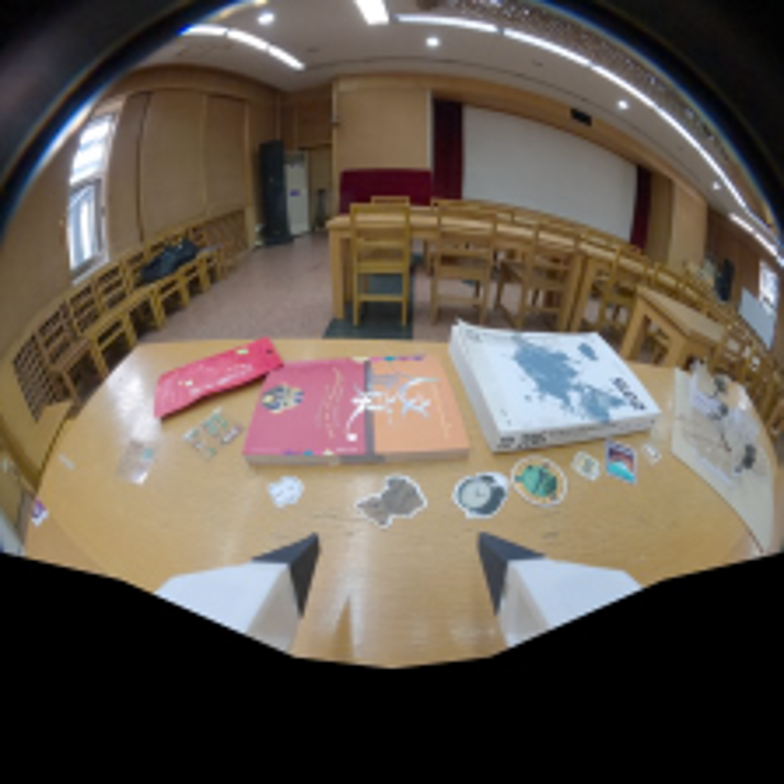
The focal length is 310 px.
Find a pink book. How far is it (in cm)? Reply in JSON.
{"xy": [379, 411], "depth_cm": 32.7}
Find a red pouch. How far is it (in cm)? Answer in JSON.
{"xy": [180, 386], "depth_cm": 36.3}
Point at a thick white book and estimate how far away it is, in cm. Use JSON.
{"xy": [526, 390], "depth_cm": 33.4}
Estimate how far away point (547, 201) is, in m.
4.93
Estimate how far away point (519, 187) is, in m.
4.86
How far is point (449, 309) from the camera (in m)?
2.38
